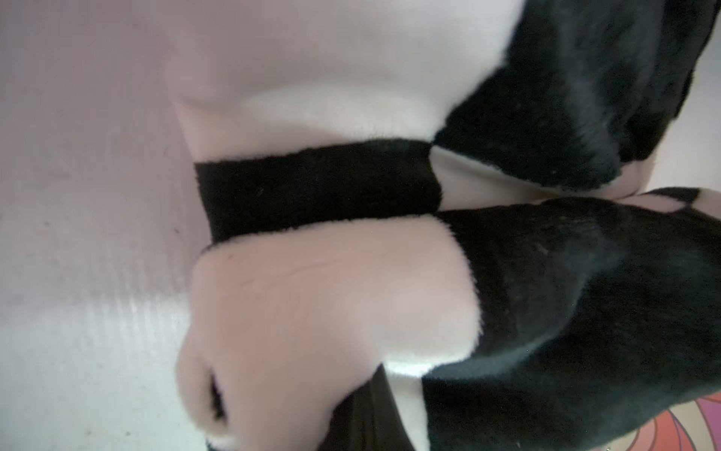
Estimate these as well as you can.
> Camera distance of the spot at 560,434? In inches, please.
Its depth is about 4.1 in.
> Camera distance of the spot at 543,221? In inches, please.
Its depth is about 3.5 in.
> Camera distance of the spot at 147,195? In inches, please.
Its depth is about 3.0 in.
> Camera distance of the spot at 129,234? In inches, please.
Its depth is about 3.1 in.
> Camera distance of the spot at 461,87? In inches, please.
Its depth is about 3.1 in.
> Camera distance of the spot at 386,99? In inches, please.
Its depth is about 3.0 in.
